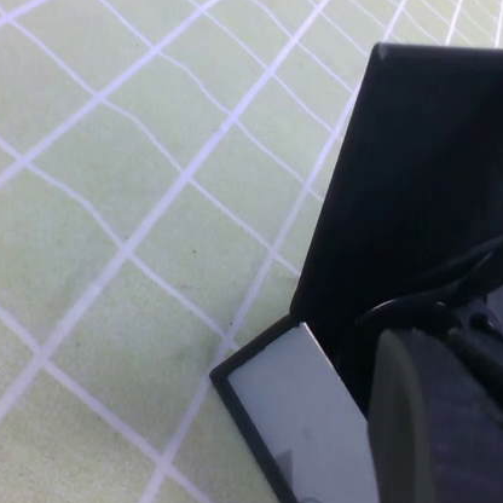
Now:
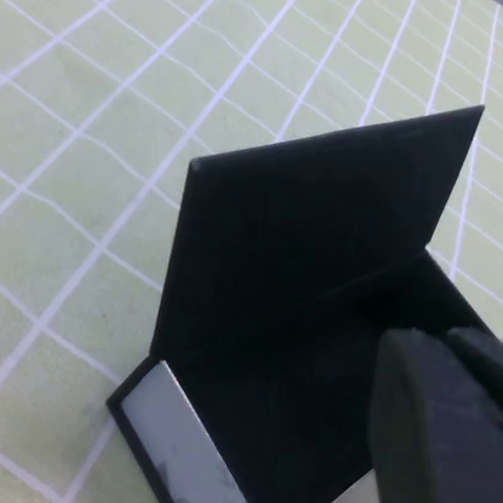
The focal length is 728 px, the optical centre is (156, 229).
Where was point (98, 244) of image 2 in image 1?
[183, 172]
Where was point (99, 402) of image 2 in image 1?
[196, 347]
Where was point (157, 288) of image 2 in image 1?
[248, 229]
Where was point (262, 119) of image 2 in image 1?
[339, 72]
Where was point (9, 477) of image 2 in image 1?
[99, 422]
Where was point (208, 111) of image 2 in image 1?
[286, 54]
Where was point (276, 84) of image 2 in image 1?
[348, 39]
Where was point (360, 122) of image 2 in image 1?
hidden
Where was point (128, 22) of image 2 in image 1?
out of view
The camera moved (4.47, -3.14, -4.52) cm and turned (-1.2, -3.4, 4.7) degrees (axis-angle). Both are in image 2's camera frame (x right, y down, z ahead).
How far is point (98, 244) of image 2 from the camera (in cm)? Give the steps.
In image 1: (183, 172)
Lens distortion: small
Corrected for the turn = (183, 172) rotated by (1.2, 3.4, -4.7) degrees = (221, 153)
Parallax in x = 221 - 98 = 123 px
Pixels from centre = 221 - 156 = 65 px
Depth = (focal length * move right - pixels from centre * move ahead) / parallax = (728 * 4.47 - 65 * (-4.52)) / 123 = (3254.16 - (-293.8)) / 123 = 3547.96 / 123 = 28.8 cm
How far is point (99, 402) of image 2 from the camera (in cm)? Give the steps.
In image 1: (196, 347)
Lens distortion: small
Corrected for the turn = (196, 347) rotated by (1.2, 3.4, -4.7) degrees = (248, 327)
Parallax in x = 248 - 99 = 149 px
Pixels from centre = 248 - 156 = 92 px
Depth = (focal length * move right - pixels from centre * move ahead) / parallax = (728 * 4.47 - 92 * (-4.52)) / 149 = (3254.16 - (-415.84)) / 149 = 3670 / 149 = 24.6 cm
